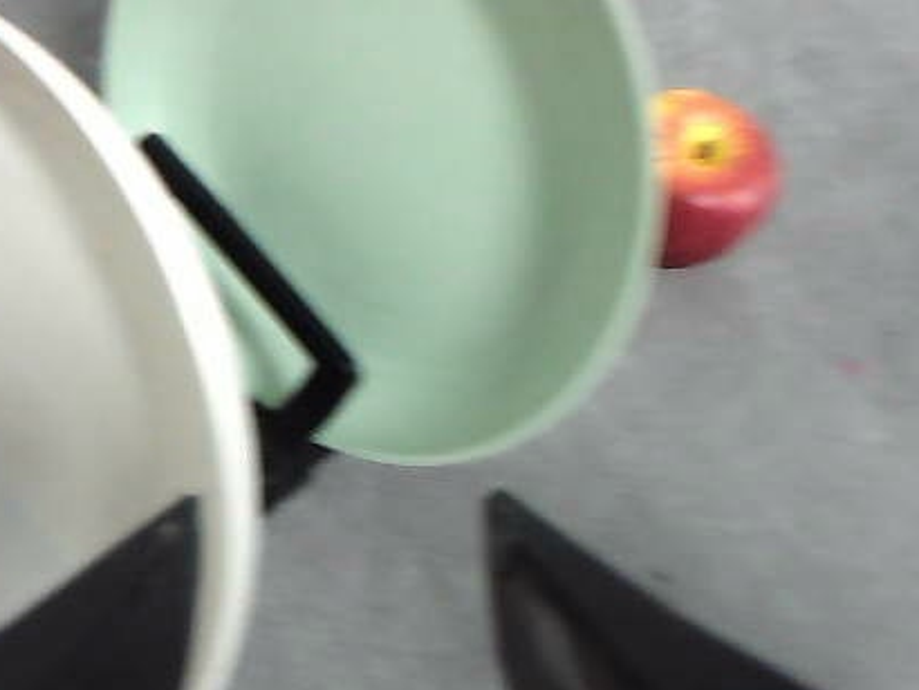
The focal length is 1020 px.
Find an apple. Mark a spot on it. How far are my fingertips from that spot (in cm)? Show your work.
Where the fingertips would meet: pixel (343, 527), depth ≈ 13.3 cm
Apple: pixel (713, 178), depth ≈ 42.7 cm
Ahead = object depth - fingertip depth = 42.7 - 13.3 = 29.4 cm
Right of the fingertips ≈ 15.5 cm
Down from the fingertips ≈ -8.7 cm
Straight-line distance = √(ahead² + right² + down²) = √(29.4² + 15.5² + (-8.7)²) = 34.4 cm
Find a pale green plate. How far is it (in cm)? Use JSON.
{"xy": [386, 119], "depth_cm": 31.8}
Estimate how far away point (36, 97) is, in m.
0.21
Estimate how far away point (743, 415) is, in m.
0.45
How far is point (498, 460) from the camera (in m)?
0.40
